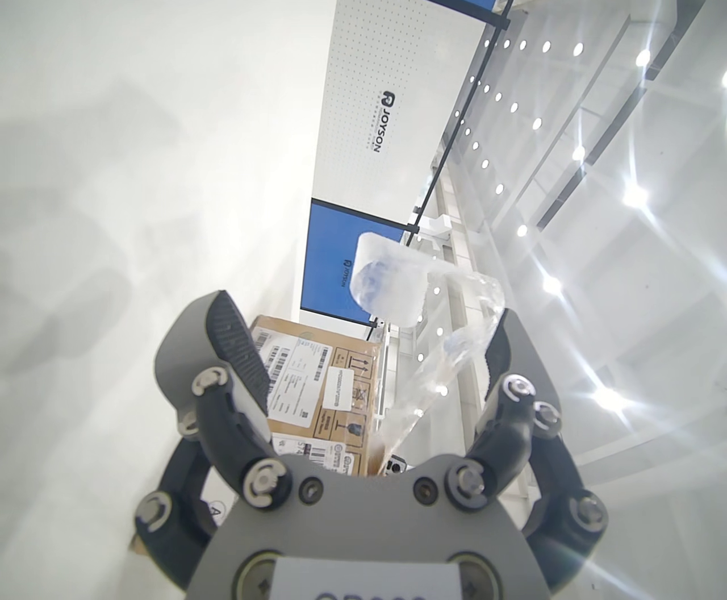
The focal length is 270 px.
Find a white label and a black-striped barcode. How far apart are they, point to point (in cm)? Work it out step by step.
White label: pixel (339, 380), depth ≈ 29.8 cm
Black-striped barcode: pixel (284, 353), depth ≈ 30.1 cm
Offset in the image plane ≈ 6.8 cm
Depth offset = 30.1 - 29.8 = 0.3 cm
Straight-line distance = √(offset in the image plane² + depth offset²) = √(6.8² + 0.3²) = 6.8 cm
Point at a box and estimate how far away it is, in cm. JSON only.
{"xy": [321, 400], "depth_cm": 27.5}
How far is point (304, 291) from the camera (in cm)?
325.5
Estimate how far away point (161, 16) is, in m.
0.099
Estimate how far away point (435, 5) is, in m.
1.455
